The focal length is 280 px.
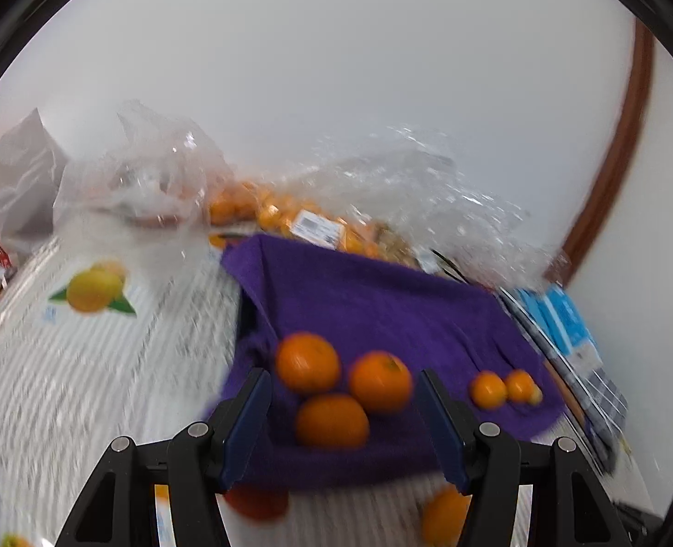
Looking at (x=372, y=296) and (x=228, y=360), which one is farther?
(x=372, y=296)

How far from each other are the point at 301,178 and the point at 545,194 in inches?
20.73

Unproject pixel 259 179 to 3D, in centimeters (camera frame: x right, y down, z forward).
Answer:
(-11.0, -13.6, 38.0)

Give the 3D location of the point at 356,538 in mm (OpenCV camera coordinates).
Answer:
(10, 144, 104)

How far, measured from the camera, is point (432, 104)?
14.90 inches

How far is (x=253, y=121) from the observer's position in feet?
1.170

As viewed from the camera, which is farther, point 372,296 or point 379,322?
point 372,296

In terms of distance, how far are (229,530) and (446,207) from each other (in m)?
0.485

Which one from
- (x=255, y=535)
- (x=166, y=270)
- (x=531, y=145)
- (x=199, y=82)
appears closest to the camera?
(x=255, y=535)

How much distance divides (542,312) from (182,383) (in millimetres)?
537

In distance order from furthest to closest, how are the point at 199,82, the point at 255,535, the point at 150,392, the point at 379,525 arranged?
the point at 199,82, the point at 150,392, the point at 379,525, the point at 255,535

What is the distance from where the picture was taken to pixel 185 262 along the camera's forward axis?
24.5 centimetres

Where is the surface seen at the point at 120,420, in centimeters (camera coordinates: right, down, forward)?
(-12.6, 8.0, 11.1)

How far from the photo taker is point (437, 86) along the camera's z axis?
361 mm

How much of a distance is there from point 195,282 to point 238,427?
0.188 meters

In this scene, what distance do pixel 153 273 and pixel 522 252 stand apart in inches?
26.44

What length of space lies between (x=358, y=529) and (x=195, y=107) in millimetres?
493

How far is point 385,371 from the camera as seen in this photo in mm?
171

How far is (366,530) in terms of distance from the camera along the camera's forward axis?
0.362 feet

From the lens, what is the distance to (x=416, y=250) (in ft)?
1.247

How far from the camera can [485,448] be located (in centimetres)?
6.1

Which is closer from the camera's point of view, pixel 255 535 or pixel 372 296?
pixel 255 535

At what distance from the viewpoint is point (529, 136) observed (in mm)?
417
